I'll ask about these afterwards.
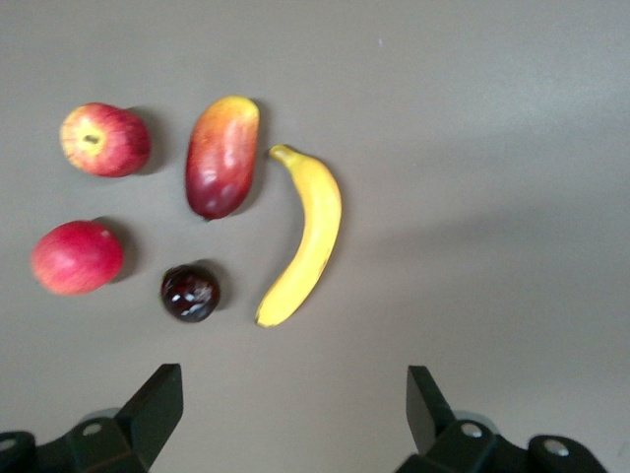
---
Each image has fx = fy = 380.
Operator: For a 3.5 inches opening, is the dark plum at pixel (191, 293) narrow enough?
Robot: Yep
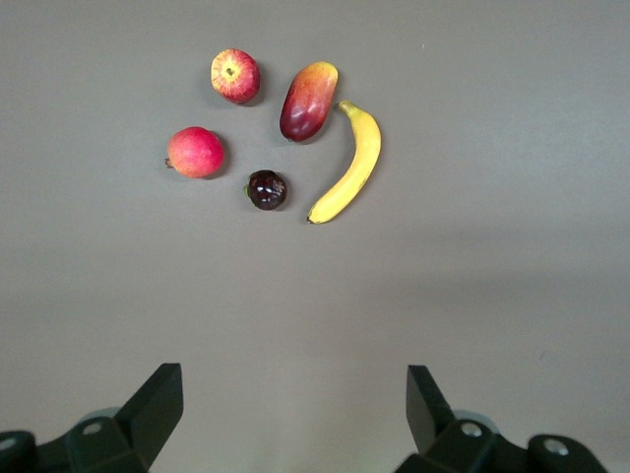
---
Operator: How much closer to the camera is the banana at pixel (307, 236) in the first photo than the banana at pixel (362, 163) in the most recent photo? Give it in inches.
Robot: 7.2 inches
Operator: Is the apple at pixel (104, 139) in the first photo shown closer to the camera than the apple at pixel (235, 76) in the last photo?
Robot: Yep
